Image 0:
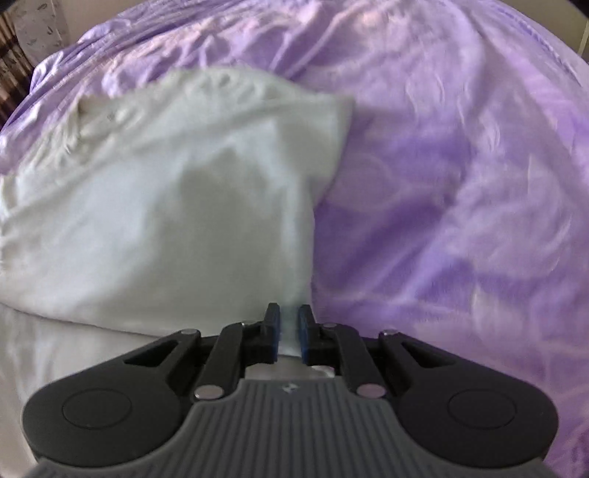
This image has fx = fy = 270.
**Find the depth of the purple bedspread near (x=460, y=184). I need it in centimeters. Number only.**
16.6

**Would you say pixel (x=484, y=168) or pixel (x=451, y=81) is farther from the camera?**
pixel (x=451, y=81)

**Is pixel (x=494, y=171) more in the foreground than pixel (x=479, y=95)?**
Yep

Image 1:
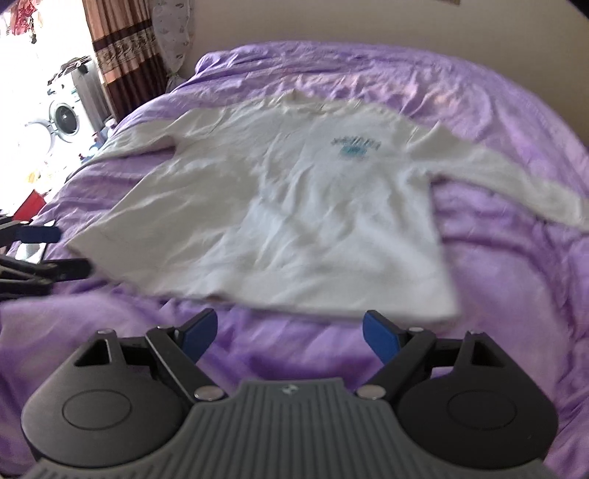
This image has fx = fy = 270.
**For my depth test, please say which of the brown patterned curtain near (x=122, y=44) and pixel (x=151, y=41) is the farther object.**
pixel (x=151, y=41)

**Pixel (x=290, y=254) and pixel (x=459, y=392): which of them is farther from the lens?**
pixel (x=290, y=254)

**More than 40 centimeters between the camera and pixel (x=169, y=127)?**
Yep

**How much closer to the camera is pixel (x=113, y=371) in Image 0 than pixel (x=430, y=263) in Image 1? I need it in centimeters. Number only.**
16.2

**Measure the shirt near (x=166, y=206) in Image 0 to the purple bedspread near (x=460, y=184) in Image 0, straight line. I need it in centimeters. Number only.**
21.7

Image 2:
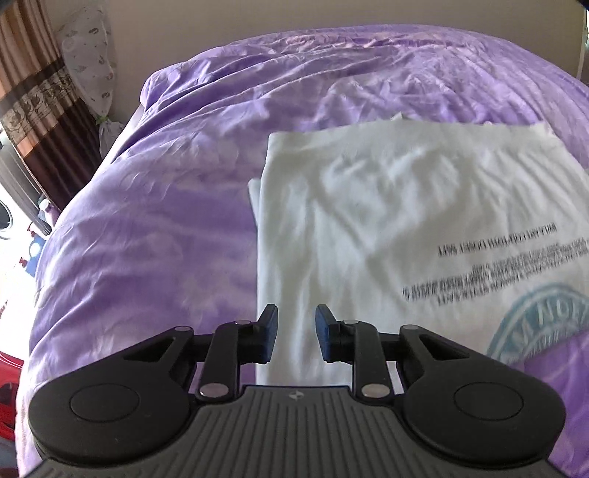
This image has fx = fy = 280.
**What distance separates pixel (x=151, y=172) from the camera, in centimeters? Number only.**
29.3

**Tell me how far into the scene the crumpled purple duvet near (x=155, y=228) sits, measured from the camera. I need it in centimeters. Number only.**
26.0

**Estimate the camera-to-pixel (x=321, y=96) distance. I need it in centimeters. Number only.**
39.0

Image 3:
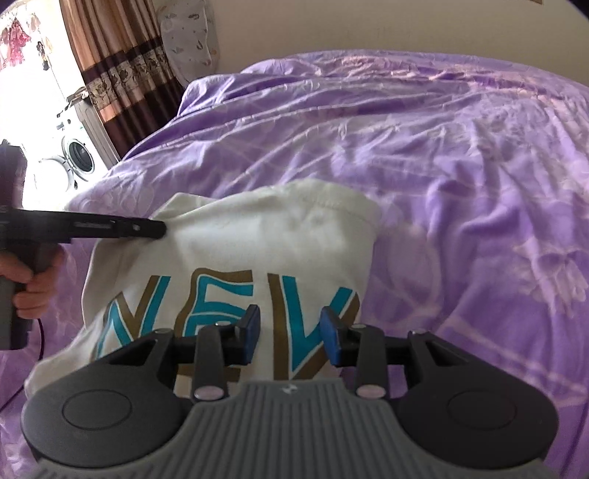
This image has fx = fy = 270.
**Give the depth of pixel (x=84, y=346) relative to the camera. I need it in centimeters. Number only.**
16.9

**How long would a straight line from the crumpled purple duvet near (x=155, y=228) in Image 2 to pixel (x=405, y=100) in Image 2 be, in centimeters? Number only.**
40.2

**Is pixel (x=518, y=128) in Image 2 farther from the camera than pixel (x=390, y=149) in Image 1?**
Nope

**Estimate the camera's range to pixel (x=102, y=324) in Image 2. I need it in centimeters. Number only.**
19.7

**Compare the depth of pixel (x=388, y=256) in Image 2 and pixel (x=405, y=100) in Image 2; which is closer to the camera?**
pixel (x=388, y=256) in Image 2

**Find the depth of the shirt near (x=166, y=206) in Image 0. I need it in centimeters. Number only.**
19.1

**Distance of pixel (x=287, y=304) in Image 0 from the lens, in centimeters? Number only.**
15.3

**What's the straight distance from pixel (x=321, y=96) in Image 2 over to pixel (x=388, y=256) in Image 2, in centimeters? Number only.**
29.7

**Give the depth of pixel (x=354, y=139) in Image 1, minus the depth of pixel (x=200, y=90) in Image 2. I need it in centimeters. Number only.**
9.5

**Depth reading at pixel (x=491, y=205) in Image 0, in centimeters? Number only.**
15.3

